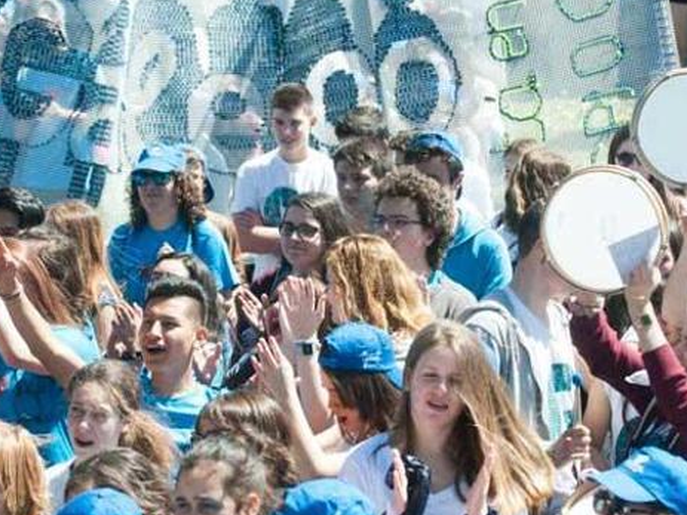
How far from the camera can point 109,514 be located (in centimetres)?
1118

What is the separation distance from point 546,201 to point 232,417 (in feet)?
4.55

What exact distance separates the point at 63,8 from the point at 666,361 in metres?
10.4

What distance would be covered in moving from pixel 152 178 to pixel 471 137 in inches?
168

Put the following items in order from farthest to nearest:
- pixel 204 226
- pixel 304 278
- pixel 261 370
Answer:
pixel 204 226 > pixel 304 278 > pixel 261 370

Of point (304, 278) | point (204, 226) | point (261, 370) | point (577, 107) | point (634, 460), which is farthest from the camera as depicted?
point (577, 107)

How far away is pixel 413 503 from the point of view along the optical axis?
39.4ft

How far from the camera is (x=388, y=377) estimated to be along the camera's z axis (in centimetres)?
1313

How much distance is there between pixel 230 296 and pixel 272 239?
2269 mm

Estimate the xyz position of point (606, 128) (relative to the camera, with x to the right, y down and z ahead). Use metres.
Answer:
(1.25, -0.62, 21.91)

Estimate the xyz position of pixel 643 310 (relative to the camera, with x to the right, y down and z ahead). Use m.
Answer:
(0.83, 0.15, 12.75)

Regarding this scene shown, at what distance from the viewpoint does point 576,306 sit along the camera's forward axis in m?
13.6

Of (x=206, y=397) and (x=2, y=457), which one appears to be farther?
(x=206, y=397)

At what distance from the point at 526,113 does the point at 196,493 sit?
448 inches

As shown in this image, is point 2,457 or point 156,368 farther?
point 156,368

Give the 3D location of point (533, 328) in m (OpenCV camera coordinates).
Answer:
(0.58, 0.22, 13.98)

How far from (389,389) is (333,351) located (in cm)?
20

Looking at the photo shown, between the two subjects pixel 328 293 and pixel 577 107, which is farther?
pixel 577 107

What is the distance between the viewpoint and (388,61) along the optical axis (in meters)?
22.8

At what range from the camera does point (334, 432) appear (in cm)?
1352

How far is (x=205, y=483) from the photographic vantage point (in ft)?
36.3

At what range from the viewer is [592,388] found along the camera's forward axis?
47.5 feet

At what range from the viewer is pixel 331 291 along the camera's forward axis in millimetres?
14699
